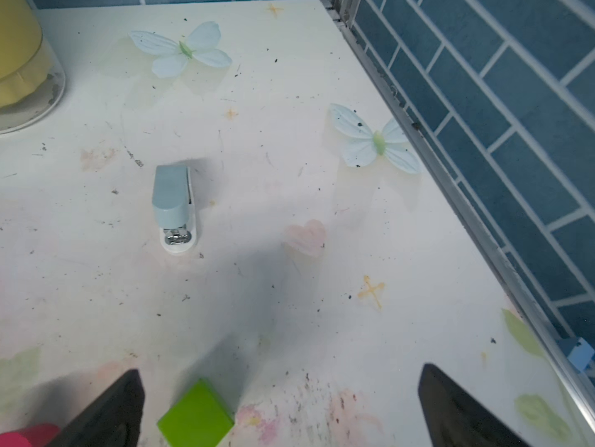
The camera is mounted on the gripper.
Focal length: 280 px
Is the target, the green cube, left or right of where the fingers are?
left

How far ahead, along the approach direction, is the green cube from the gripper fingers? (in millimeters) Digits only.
27

